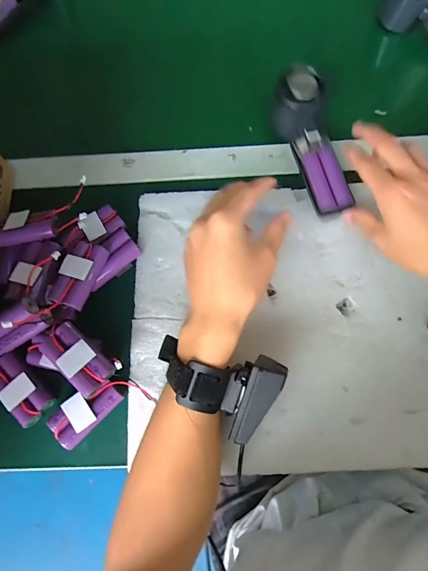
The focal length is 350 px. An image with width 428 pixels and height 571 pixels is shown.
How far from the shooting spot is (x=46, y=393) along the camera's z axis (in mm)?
339

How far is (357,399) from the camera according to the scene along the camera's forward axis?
32.3 centimetres

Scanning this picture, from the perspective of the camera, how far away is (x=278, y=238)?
11.91 inches

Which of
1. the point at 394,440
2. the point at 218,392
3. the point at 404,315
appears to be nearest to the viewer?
the point at 218,392

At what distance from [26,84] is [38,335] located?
416 millimetres

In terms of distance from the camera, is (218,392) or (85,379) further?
(85,379)

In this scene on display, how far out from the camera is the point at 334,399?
12.81 inches

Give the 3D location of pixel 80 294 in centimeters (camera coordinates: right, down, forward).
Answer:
(-12.7, 0.9, 33.7)

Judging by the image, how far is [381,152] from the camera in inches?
12.33

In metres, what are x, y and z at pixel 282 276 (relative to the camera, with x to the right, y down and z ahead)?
(0.070, -0.009, 0.360)

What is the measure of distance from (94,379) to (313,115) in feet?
1.141

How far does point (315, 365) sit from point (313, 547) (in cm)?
14.7

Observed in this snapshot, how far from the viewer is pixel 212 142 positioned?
0.649 metres

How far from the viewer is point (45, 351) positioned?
32.7 cm

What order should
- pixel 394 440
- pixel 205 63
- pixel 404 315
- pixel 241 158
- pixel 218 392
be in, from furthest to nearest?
pixel 205 63 > pixel 241 158 > pixel 404 315 > pixel 394 440 > pixel 218 392

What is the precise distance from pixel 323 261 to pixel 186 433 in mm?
214

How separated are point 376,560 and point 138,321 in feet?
0.880

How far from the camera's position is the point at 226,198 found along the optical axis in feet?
0.933

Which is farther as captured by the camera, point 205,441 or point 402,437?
point 402,437

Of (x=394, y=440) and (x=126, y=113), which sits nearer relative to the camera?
(x=394, y=440)

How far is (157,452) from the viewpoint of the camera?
10.80 inches

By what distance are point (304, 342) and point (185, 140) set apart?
462 mm

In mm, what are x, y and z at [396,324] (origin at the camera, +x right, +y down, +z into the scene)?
(176, 38, 342)
